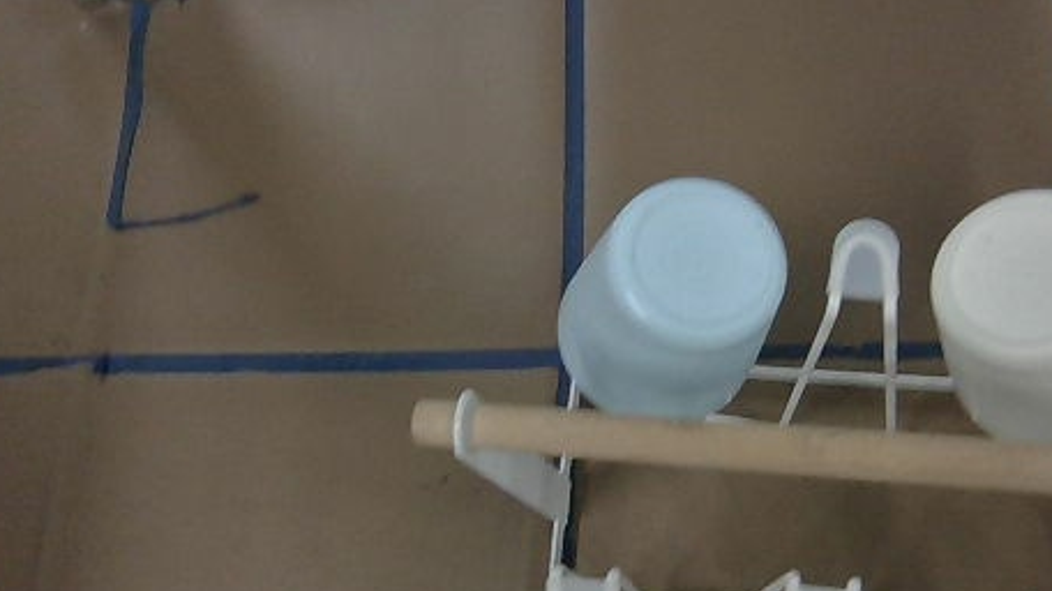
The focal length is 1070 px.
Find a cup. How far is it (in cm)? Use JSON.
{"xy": [670, 305], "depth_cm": 32.8}
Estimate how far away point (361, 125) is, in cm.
54.3
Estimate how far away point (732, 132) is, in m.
0.509
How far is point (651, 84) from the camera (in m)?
0.523
